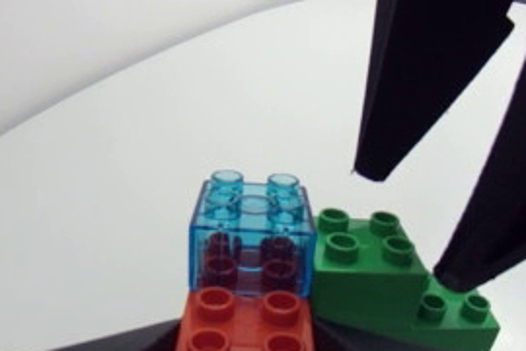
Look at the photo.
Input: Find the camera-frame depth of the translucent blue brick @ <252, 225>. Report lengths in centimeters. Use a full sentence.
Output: From the lens, the translucent blue brick @ <252, 225> is about 11.0 centimeters away.
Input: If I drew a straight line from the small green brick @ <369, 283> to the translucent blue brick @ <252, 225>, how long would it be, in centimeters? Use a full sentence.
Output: The distance separating the small green brick @ <369, 283> and the translucent blue brick @ <252, 225> is roughly 3.4 centimeters.
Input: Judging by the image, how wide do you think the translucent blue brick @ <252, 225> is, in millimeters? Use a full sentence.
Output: To fit around the translucent blue brick @ <252, 225>, the fingers should spread 31 millimeters.
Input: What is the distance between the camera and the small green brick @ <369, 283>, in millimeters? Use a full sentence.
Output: Along the camera's viewing axis, the small green brick @ <369, 283> is 110 millimeters out.
